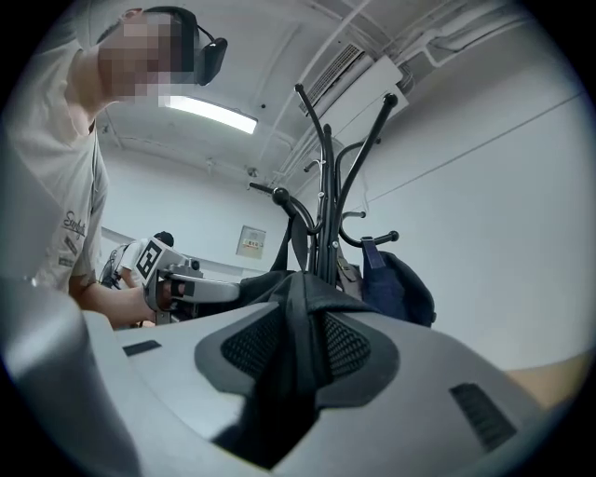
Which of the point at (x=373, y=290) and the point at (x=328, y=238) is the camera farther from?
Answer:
The point at (x=328, y=238)
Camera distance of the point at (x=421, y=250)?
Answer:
~80.6cm
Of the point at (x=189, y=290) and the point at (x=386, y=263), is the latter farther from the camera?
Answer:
Yes
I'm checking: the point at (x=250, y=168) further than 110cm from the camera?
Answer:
Yes
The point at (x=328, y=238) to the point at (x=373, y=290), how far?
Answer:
~10.9cm
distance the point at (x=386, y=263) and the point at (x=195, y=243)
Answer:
~248.9cm
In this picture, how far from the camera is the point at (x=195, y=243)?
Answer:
~193.7cm
